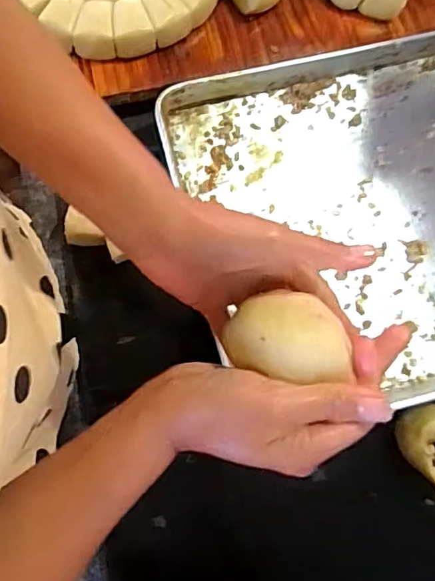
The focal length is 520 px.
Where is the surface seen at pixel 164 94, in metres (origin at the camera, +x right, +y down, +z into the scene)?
(-0.065, -0.236, 0.593)

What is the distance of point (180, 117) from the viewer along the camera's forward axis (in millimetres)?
632

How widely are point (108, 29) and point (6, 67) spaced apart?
1.144 feet

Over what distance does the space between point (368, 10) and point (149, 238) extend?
21.10 inches

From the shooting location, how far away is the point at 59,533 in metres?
0.323

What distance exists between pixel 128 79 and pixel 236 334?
0.427 meters

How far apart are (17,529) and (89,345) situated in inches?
12.49

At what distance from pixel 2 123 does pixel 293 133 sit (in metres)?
0.442

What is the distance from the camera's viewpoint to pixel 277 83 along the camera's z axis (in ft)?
2.110

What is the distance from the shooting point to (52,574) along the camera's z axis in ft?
1.062

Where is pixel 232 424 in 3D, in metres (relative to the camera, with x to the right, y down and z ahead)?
(0.005, 0.070, 0.311)

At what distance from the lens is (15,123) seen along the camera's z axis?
0.292 meters

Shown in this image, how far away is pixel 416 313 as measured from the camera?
0.652 metres

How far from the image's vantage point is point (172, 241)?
0.989ft

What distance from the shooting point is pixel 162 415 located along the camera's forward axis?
0.317m

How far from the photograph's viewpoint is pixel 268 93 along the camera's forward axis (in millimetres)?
656

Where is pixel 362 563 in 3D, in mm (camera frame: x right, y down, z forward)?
(144, 280, 646)
